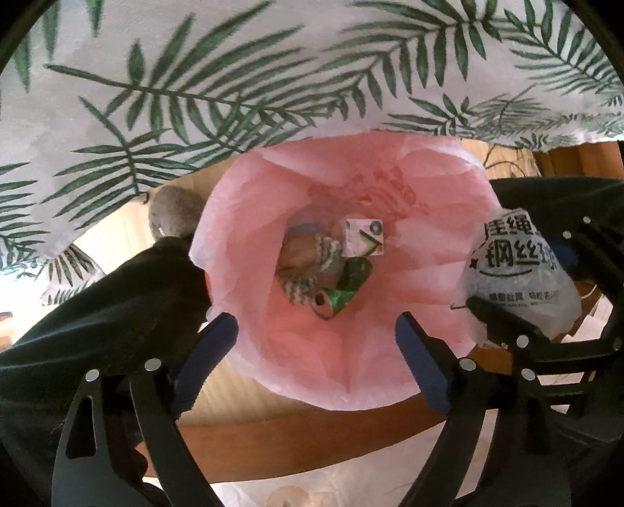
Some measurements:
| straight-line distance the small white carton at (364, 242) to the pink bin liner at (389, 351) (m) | 0.196 |
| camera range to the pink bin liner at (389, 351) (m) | 0.267 |
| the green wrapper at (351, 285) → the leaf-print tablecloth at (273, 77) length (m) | 0.370 |
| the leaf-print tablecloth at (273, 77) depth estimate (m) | 0.072 |
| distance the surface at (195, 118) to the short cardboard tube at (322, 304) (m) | 0.332 |
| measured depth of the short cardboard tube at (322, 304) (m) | 0.376 |
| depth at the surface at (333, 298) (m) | 0.376 |
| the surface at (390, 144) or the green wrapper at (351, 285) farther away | green wrapper at (351, 285) |
